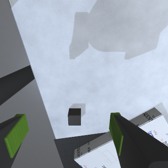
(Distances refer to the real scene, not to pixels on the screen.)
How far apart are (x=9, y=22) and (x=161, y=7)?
1011 mm

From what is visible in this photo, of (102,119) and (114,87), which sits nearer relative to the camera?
(114,87)

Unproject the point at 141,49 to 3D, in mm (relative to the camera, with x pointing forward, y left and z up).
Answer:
(160, -84, 50)

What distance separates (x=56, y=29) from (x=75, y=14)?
0.03 m

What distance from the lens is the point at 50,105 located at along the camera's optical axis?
0.627 feet

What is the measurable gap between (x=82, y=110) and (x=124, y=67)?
0.338ft

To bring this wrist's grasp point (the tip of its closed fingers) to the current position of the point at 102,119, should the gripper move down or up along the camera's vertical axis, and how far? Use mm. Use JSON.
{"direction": "down", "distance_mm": 35}

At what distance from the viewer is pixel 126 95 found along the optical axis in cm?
18.6

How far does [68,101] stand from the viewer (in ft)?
0.62

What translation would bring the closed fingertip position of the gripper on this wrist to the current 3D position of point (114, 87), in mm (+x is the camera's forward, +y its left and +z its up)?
(89, -63, 26)

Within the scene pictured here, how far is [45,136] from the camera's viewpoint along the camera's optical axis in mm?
1223

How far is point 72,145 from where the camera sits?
226 millimetres

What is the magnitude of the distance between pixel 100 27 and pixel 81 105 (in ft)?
0.41

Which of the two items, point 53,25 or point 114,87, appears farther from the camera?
point 114,87

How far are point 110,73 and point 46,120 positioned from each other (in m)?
1.15

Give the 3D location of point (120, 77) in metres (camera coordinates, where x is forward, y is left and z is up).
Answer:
(0.175, -0.058, 0.010)

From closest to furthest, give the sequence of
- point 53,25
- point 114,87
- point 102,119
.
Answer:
point 53,25 < point 114,87 < point 102,119

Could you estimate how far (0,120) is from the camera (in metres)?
1.14

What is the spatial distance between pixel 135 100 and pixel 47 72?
6.11 inches

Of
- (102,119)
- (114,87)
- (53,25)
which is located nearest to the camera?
(53,25)

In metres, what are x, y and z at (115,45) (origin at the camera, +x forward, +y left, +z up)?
(0.157, -0.045, 0.055)

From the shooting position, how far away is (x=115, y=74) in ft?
0.57

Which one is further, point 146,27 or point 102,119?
point 102,119

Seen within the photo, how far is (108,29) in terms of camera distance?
0.490ft

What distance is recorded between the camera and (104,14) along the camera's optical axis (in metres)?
0.14

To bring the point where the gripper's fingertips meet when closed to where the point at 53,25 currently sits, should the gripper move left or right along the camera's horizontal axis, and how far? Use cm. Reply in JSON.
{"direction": "left", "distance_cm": 2.9}

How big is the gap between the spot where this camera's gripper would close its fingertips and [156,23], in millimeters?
168
